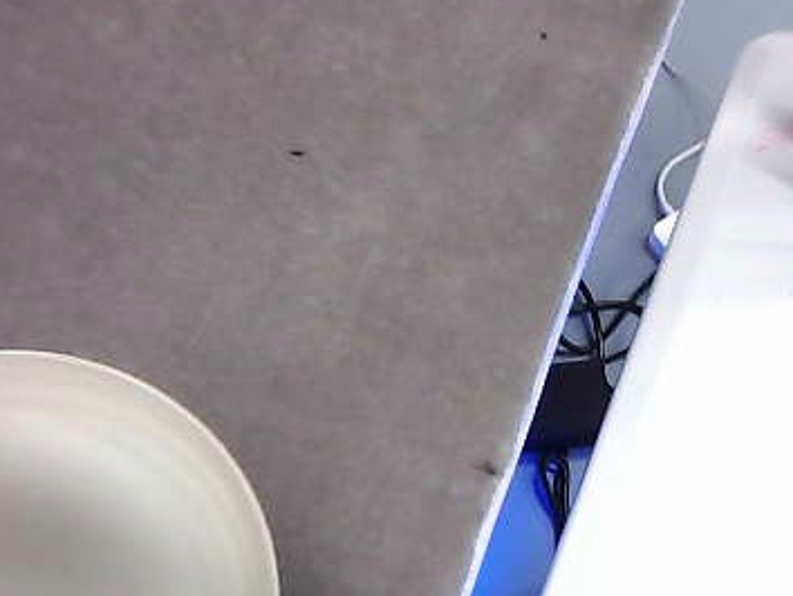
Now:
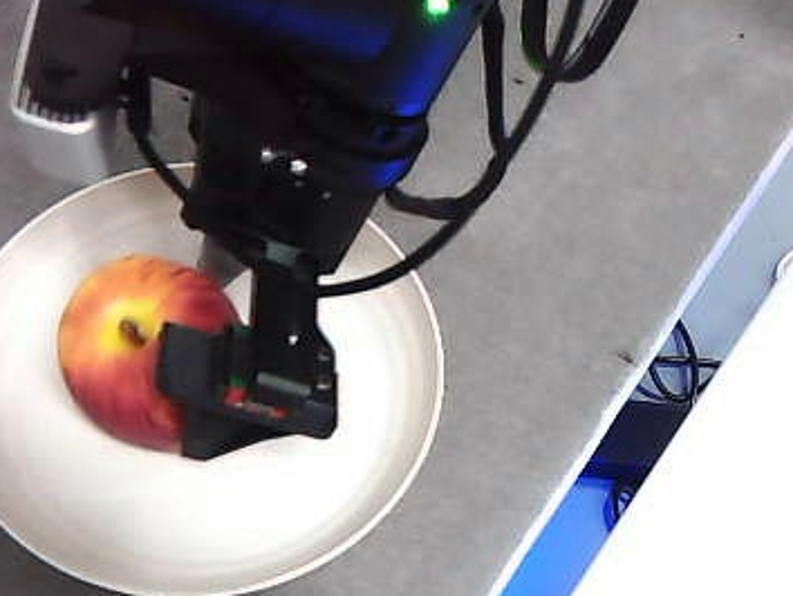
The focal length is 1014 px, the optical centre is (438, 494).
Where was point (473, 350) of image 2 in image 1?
[307, 503]
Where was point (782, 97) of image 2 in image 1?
[605, 103]
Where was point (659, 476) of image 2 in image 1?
out of view
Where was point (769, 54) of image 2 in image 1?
[580, 53]
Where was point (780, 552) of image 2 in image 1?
out of view
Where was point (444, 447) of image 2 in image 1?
out of view
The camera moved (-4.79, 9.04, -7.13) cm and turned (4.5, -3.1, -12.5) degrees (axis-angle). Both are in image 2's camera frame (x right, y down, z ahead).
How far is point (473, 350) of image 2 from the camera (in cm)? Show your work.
Match in image 1: (307, 503)
Lens distortion: small
Without the rotation = (307, 503) rotated by (-4.5, 3.1, 12.5) degrees = (354, 559)
Parallax in y = 559 - 350 = 209 px
Pixels from centre = 559 - 494 = 65 px
Depth = (focal length * move down - pixels from centre * move ahead) / parallax = (1014 * 9.04 - 65 * (-7.13)) / 209 = (9166.56 - (-463.45)) / 209 = 9630.01 / 209 = 46.1 cm
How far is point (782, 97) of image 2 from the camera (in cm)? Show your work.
Match in image 1: (605, 103)
Lens distortion: small
Without the rotation = (605, 103) rotated by (-4.5, 3.1, 12.5) degrees = (728, 237)
Parallax in y = 237 - 97 = 140 px
Pixels from centre = 237 - 494 = -257 px
Depth = (focal length * move down - pixels from centre * move ahead) / parallax = (1014 * 9.04 - (-257) * (-7.13)) / 140 = (9166.56 - 1832.41) / 140 = 7334.15 / 140 = 52.4 cm
